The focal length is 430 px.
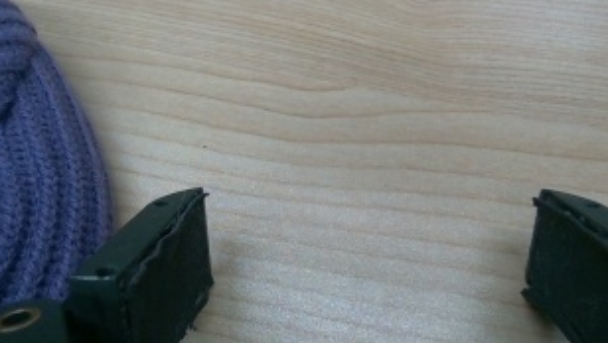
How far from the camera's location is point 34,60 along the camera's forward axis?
0.121 meters

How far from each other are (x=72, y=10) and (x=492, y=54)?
0.142 meters

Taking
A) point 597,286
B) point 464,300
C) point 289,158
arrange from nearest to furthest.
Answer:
point 597,286
point 464,300
point 289,158

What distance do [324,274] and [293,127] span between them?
0.145ft

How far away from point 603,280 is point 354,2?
117mm

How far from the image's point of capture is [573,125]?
0.387 ft

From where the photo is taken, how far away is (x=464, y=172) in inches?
4.45

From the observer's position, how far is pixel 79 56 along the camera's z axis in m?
0.144

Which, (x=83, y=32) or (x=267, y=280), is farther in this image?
(x=83, y=32)

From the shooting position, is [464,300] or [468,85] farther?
[468,85]

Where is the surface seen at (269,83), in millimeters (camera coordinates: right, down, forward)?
(-10, -27, 133)

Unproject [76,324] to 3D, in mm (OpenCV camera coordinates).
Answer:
(-32, 22, 62)

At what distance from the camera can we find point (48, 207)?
0.328ft

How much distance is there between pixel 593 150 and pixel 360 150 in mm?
64

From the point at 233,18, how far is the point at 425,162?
0.081 m

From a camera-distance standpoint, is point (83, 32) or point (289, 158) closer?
point (289, 158)

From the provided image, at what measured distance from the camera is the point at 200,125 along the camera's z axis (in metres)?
0.127

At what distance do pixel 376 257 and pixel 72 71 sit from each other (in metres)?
0.111

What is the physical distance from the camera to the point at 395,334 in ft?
0.309

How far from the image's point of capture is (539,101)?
0.123m

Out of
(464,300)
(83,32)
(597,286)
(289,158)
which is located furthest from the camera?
(83,32)

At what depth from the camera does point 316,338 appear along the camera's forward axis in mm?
95

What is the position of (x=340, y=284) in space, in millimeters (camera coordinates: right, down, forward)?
(9, 27, 101)
